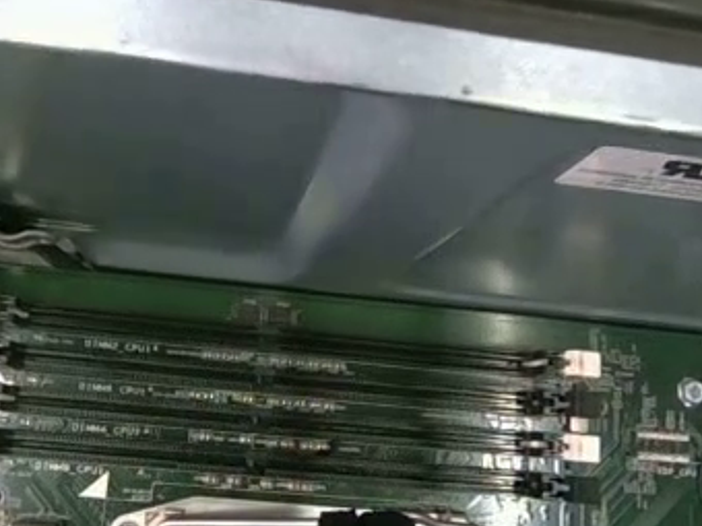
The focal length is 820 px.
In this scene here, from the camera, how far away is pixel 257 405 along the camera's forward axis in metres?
0.206

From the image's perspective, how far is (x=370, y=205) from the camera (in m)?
0.141

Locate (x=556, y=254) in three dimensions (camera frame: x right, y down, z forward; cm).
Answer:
(4.0, -0.2, 16.3)

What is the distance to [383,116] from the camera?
10.4 cm

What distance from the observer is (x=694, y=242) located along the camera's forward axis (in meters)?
0.149

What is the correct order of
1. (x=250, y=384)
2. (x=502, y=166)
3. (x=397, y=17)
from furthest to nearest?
(x=250, y=384)
(x=502, y=166)
(x=397, y=17)

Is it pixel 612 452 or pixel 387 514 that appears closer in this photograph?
pixel 387 514

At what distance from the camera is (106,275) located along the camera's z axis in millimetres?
204

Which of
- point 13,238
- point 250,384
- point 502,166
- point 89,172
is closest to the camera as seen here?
point 502,166

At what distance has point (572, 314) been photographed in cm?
21.8

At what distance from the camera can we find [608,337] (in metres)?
0.230

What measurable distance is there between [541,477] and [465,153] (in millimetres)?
125

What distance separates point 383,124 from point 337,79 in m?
0.040

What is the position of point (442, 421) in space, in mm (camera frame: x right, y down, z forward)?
(23, 41, 214)

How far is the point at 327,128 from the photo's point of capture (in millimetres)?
111

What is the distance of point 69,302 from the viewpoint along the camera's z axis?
20.2 centimetres

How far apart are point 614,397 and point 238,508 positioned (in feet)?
0.344

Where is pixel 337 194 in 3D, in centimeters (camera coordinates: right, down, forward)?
(-0.2, -1.1, 13.7)

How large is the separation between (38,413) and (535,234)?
0.408 ft

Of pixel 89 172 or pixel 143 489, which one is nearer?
pixel 89 172

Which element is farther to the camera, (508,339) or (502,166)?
(508,339)

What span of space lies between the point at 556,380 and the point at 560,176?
103 millimetres

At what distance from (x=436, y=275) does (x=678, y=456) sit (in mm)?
94
